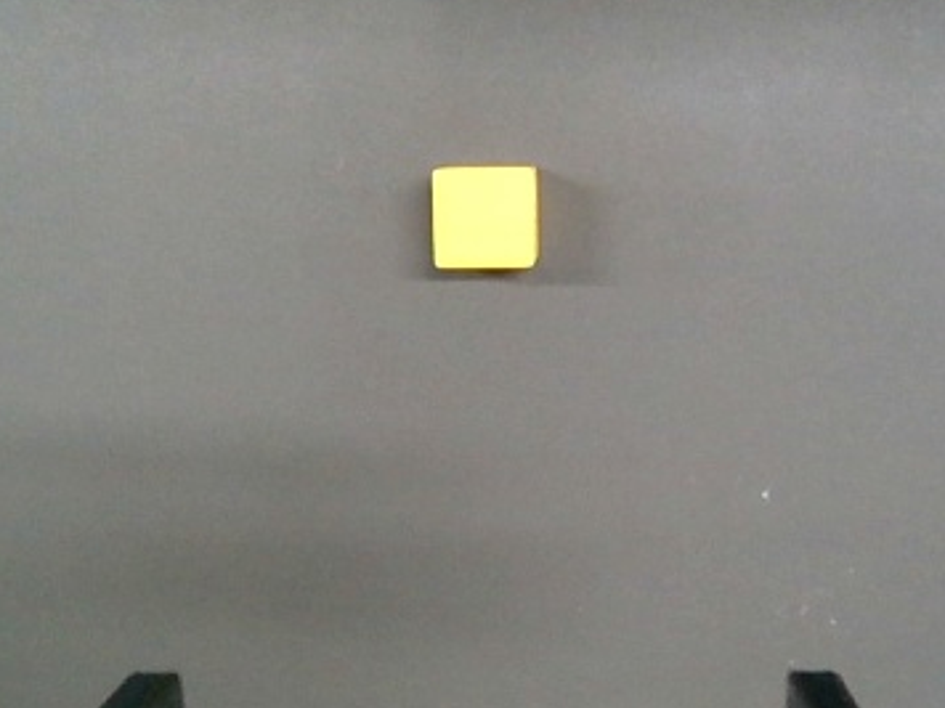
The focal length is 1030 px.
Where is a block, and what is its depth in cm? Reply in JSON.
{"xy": [481, 202], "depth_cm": 50.7}
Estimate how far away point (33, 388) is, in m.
0.59
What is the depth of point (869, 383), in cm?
56.5
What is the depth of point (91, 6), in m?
0.55
